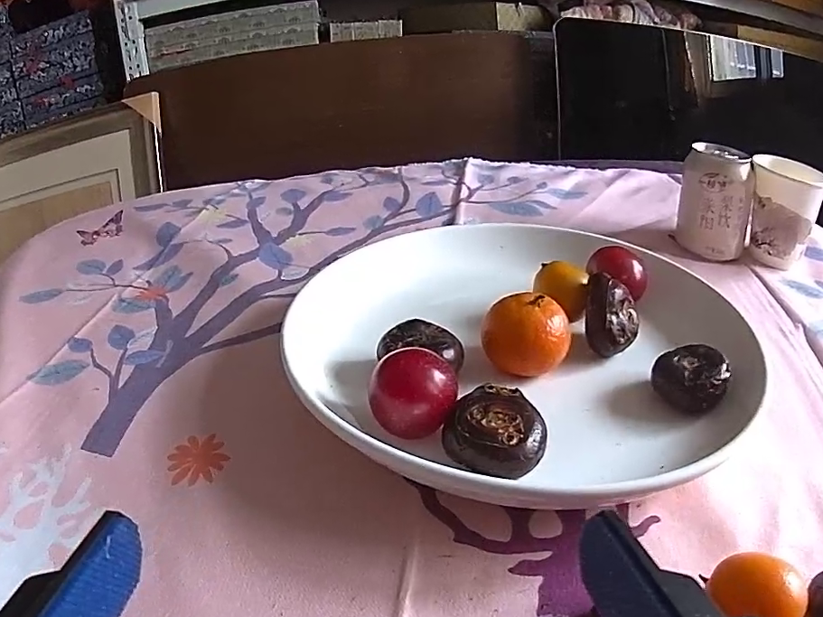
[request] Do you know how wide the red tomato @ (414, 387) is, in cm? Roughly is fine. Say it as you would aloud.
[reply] Four centimetres
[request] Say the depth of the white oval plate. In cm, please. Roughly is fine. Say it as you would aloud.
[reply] Twenty-three centimetres
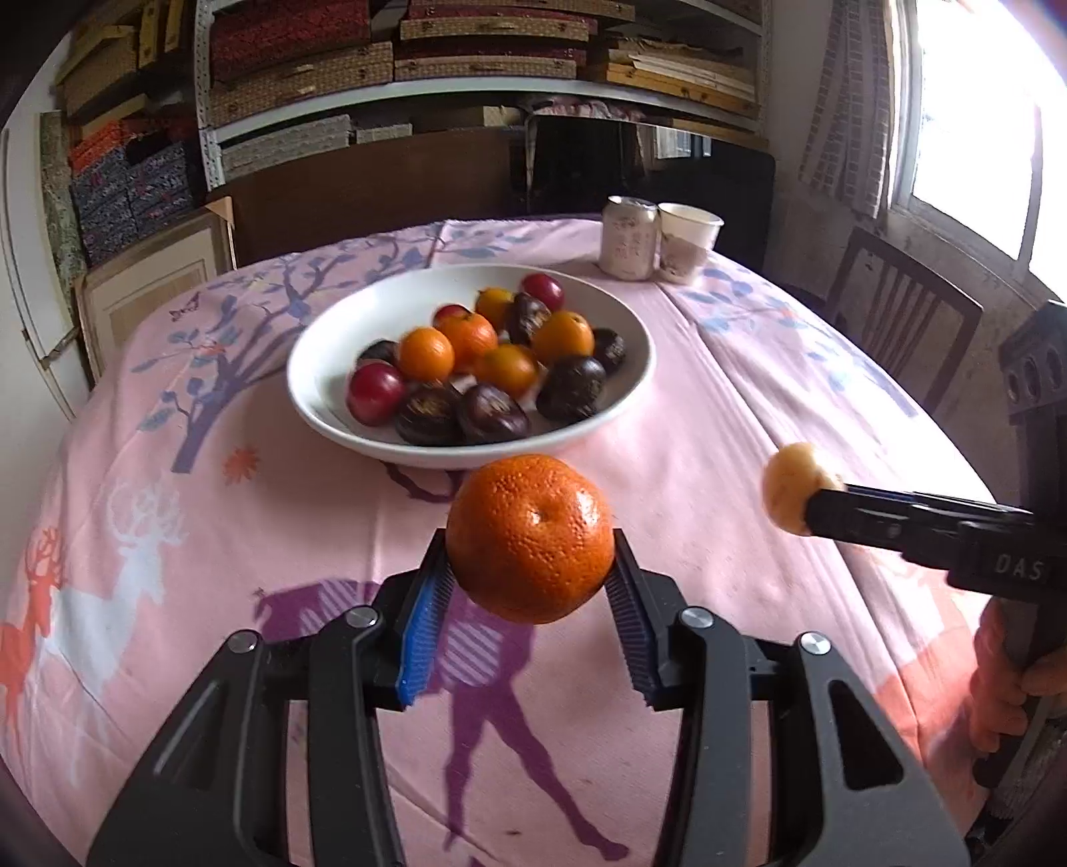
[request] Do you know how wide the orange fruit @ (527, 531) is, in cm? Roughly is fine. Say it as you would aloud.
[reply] Four centimetres
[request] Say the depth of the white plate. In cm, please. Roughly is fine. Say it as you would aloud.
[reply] Thirty-three centimetres
